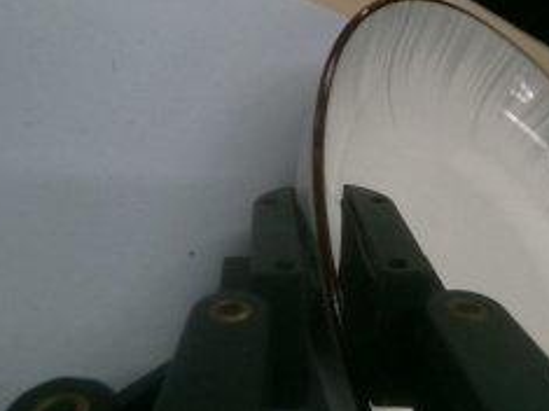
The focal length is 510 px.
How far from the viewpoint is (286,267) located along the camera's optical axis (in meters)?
0.077

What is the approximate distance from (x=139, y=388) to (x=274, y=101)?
0.088m

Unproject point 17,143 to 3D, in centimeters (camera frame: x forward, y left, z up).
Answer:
(9.1, 4.7, 1.1)

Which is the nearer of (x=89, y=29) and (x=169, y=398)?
(x=169, y=398)

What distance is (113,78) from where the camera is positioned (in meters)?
0.109

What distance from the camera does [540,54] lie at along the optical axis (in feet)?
1.191

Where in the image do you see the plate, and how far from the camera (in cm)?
[498,187], 18.5 cm

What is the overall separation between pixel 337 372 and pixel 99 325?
42mm

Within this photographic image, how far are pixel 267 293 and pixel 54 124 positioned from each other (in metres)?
0.055

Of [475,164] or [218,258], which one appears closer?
[218,258]

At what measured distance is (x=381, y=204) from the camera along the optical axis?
0.091 meters

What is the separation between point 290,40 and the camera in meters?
0.152

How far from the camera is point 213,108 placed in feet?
0.403

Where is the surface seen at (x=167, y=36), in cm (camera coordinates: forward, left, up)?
(12.3, 2.6, 4.2)

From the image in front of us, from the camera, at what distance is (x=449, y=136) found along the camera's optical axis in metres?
0.176

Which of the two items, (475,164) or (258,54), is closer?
(258,54)

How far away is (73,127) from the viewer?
0.099 metres
